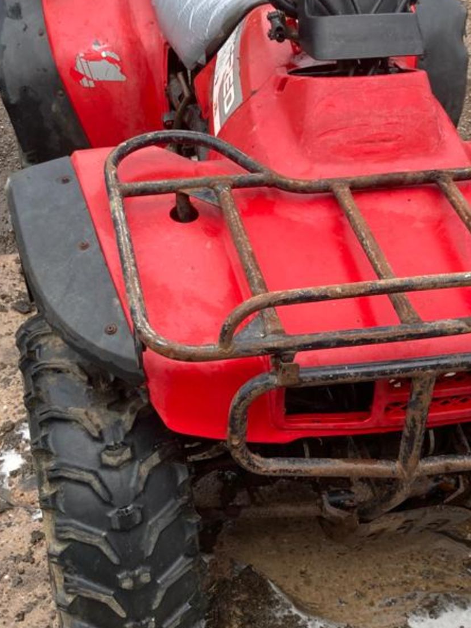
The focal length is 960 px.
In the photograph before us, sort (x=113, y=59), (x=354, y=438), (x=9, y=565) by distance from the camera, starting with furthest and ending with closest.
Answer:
(x=113, y=59) → (x=9, y=565) → (x=354, y=438)

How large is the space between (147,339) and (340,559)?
1.26 m

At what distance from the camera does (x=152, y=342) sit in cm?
149

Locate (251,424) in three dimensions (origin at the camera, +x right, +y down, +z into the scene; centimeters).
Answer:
(3, 20, 172)

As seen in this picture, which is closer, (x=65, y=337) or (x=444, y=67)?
(x=65, y=337)

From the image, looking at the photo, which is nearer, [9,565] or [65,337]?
[65,337]

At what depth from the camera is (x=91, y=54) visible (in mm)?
2909

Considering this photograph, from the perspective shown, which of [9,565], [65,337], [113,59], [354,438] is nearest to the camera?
[65,337]

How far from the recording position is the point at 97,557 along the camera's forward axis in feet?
6.02

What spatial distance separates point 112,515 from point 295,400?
0.41 metres

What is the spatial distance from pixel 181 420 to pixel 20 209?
0.58 meters

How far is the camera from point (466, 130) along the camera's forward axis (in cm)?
456

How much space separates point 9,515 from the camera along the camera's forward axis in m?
2.62

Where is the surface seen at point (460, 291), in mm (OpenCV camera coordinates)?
(406, -41, 1747)

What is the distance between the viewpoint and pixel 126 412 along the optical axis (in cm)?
183

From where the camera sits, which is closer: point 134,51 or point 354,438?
point 354,438

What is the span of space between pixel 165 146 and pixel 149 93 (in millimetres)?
447

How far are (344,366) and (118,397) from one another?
49 cm

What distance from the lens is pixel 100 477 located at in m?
1.79

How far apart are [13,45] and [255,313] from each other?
167cm

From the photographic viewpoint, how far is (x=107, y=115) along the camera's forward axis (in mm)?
3032

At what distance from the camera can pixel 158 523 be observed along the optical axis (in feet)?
6.01

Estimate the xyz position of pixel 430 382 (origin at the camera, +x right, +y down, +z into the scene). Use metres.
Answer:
(0.33, 0.12, 1.62)
